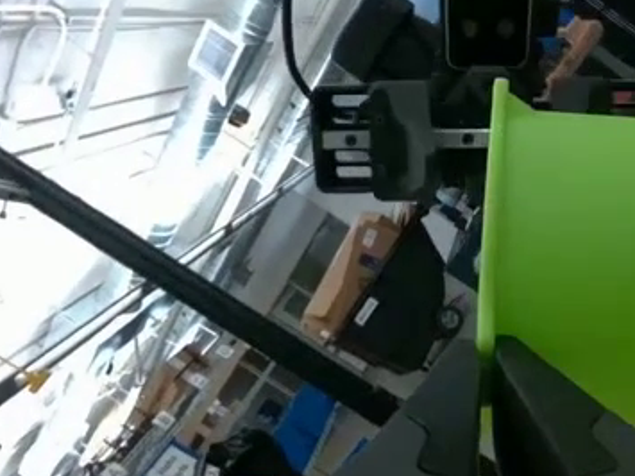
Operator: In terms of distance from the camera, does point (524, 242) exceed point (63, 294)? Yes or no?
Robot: no
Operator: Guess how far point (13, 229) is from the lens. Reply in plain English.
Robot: Looks like 3.4 meters.
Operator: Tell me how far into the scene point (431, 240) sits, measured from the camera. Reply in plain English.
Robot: Close to 5.1 meters.
